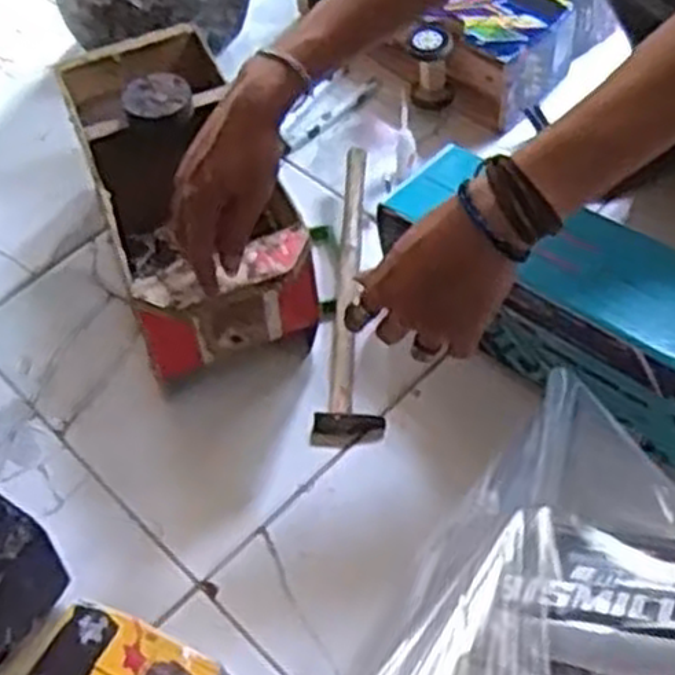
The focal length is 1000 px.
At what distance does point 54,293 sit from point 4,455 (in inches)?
8.12

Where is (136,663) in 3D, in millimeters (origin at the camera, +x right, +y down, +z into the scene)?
(-141, 227, 729)

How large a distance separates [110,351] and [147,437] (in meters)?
0.108

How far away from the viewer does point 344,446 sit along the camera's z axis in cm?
93.3

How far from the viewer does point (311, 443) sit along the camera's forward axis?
934 millimetres

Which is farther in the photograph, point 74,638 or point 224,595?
point 224,595

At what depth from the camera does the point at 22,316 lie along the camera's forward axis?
1.062m

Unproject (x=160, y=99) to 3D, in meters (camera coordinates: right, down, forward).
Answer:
(-0.163, -0.218, 0.904)

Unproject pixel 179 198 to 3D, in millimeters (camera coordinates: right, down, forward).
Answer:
(-122, -108, 767)

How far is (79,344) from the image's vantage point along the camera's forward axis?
3.354 feet

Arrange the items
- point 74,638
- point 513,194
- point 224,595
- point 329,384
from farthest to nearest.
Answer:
point 329,384
point 224,595
point 74,638
point 513,194

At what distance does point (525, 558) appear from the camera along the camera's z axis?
0.454m

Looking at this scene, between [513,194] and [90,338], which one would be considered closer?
[513,194]

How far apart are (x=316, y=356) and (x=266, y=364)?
0.050 metres

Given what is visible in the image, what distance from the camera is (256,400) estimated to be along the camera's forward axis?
3.157 feet

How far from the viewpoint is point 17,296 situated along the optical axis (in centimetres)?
108.1

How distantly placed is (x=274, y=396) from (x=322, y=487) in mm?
102

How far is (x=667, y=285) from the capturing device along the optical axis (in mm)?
812

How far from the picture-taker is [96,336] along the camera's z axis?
40.33 inches

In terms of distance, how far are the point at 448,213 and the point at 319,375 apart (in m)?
0.369

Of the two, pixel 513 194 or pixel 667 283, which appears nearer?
pixel 513 194

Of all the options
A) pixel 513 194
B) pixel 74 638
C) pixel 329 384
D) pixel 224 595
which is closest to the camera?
pixel 513 194

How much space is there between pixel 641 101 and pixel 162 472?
21.90 inches
